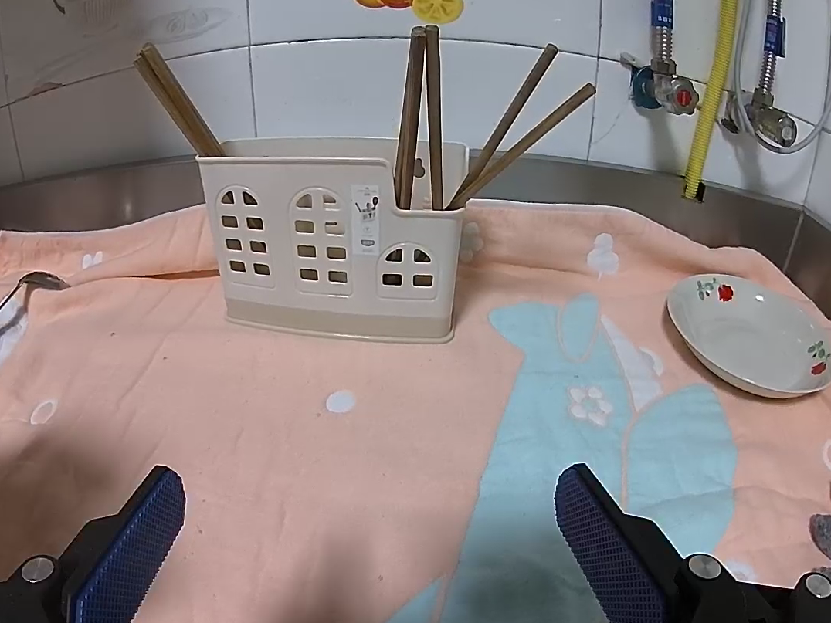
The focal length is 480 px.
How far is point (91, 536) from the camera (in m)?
0.071
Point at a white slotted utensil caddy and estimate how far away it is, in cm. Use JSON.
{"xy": [318, 250], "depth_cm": 33.4}
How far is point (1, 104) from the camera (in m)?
0.405
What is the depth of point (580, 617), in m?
0.182
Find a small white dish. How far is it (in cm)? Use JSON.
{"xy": [751, 333], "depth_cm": 34.1}
